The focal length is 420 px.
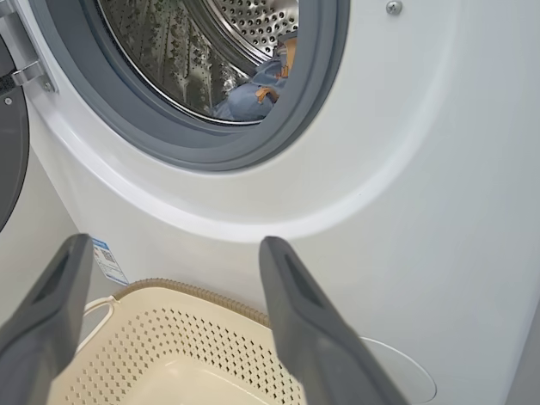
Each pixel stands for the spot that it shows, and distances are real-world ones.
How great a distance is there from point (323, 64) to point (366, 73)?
2.7cm

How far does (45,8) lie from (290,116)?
0.277 meters

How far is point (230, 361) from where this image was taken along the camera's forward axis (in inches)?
21.41

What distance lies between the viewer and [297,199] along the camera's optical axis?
0.387 meters

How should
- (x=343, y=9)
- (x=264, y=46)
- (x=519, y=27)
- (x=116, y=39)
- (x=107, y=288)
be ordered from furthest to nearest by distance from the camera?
(x=107, y=288) > (x=264, y=46) > (x=116, y=39) > (x=343, y=9) > (x=519, y=27)

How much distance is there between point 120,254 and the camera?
61.4cm

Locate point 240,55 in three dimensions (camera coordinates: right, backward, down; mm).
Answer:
(-40, -602, -209)

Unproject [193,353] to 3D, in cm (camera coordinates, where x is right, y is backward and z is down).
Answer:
(-10.2, -57.8, 20.5)

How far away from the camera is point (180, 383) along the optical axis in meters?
0.575

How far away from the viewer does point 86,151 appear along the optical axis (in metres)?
0.496

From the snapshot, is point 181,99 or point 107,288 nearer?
point 181,99

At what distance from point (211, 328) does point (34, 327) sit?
0.478 m

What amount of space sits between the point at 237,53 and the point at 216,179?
25.7cm

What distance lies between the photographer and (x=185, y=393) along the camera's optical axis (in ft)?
1.857

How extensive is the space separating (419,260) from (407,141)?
96 mm

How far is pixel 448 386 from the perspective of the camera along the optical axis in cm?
41.9

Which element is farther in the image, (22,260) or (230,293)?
(22,260)

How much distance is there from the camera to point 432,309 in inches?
14.49

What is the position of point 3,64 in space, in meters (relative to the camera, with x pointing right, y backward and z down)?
(-0.287, -0.406, -0.152)

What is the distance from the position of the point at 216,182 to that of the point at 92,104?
0.169m

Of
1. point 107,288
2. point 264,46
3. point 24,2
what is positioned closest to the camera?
point 24,2

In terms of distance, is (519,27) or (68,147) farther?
(68,147)

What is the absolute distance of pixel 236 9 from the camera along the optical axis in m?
0.597
